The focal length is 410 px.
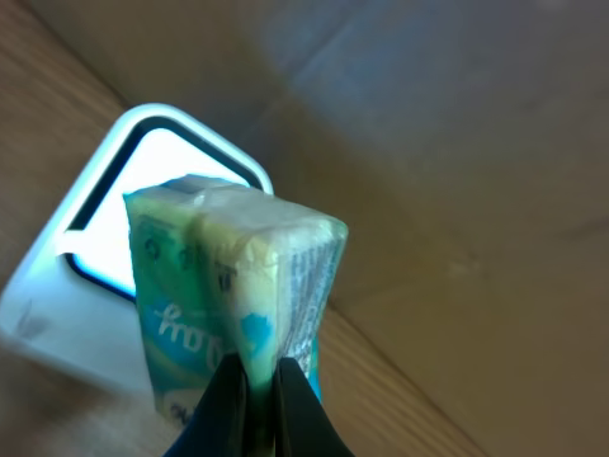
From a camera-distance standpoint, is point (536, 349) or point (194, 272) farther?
point (536, 349)

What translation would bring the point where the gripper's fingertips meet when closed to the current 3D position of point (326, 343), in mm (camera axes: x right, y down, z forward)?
(23, 48, 205)

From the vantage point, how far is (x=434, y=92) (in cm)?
18.6

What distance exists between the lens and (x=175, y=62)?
0.242 metres

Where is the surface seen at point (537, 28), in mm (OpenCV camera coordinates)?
(84, -72, 154)

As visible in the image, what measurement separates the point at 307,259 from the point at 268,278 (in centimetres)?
1.4

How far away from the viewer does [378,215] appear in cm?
24.5

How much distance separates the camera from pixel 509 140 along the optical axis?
184mm

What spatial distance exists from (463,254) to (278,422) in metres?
0.187

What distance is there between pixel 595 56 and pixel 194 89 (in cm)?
19.7

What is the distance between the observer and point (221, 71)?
0.760 ft

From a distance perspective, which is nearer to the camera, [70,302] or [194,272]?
[194,272]

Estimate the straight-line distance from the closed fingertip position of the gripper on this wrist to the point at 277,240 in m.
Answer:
0.034

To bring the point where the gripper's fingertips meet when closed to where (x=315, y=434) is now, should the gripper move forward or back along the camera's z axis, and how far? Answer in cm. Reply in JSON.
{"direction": "back", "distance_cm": 3.5}

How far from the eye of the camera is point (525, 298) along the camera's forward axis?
0.233 m

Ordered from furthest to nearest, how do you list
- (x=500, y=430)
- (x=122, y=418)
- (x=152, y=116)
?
(x=500, y=430) → (x=122, y=418) → (x=152, y=116)

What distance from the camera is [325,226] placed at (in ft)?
0.317

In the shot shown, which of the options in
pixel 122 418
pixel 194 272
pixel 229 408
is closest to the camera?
pixel 229 408

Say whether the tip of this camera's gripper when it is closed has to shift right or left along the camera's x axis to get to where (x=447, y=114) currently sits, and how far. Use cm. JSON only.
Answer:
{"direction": "right", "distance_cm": 7.2}

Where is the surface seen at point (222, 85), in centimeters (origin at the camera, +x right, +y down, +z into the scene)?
(-4.8, -8.4, 23.7)

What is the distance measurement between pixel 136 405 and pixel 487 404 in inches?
9.59

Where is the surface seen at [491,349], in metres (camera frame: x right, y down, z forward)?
(0.118, 0.077, 0.270)

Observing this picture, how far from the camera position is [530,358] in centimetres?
25.9

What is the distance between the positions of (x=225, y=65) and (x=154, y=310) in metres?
0.169

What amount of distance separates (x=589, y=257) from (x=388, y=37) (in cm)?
13.7

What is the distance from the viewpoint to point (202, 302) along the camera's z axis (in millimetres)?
93

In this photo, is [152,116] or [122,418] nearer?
[152,116]
